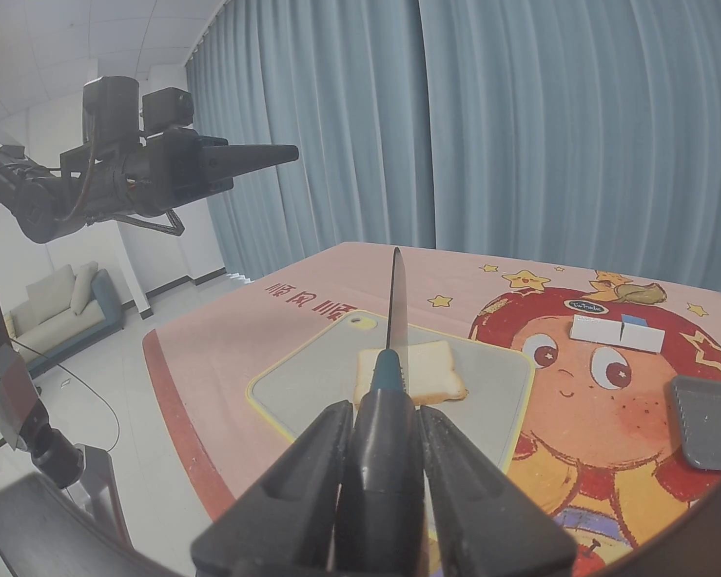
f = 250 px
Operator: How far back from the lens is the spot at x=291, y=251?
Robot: Around 200 cm.
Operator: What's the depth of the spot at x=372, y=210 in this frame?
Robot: Roughly 131 cm from the viewpoint.
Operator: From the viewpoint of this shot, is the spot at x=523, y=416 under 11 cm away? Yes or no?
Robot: No.
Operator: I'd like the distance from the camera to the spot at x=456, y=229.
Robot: 101 cm, roughly.
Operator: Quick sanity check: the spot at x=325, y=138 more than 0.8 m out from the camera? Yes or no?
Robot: Yes.
